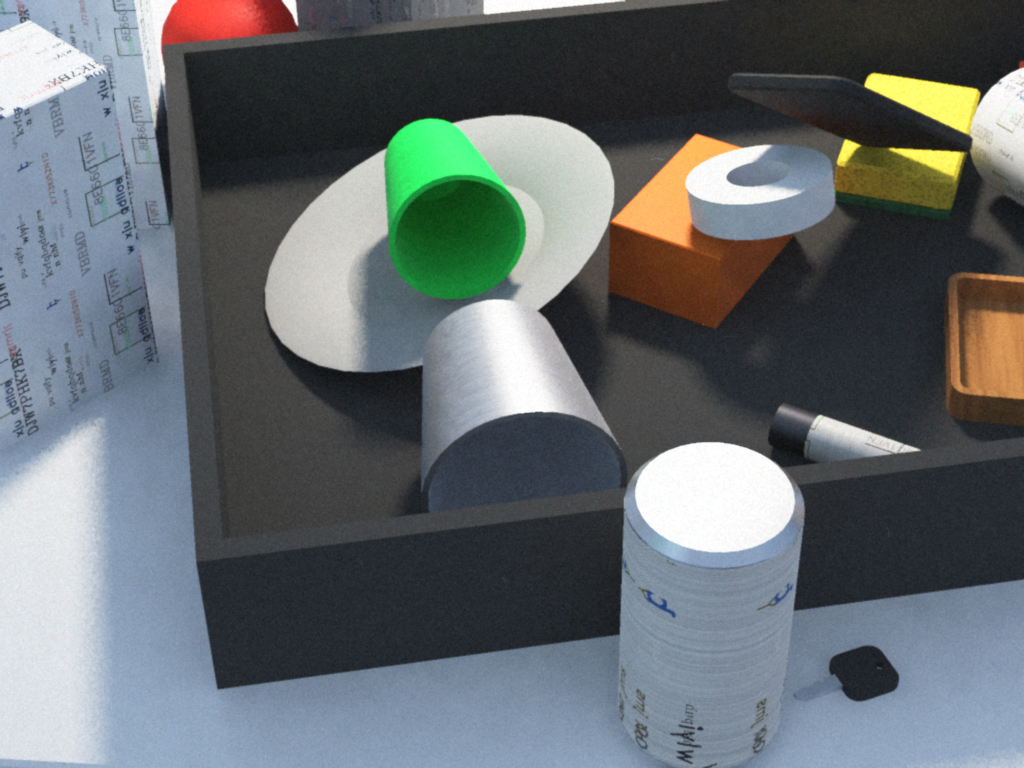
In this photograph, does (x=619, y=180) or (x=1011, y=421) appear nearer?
(x=1011, y=421)

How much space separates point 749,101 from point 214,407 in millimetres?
423

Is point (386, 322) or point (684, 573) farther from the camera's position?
point (386, 322)

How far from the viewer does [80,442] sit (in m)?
0.923

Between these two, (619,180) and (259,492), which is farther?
(619,180)

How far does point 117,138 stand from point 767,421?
0.330m

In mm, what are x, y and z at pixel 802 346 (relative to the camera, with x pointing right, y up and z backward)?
(144, 19, -966)

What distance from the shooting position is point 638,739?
0.770m

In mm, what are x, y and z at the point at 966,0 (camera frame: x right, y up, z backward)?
(261, 220, -1114)

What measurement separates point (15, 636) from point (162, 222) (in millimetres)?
297

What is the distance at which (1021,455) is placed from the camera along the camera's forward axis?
79.7cm

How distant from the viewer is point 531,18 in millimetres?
1074

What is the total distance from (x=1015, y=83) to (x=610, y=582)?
0.395 m

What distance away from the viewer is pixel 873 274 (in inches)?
39.79

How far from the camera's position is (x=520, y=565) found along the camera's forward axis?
2.584 ft

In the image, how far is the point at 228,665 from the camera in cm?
79.6

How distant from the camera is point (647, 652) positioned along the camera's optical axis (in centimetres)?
73.4

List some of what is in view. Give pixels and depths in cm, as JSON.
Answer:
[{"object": "sponge", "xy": [908, 169], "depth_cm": 103.8}, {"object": "box", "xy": [678, 251], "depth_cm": 96.0}]
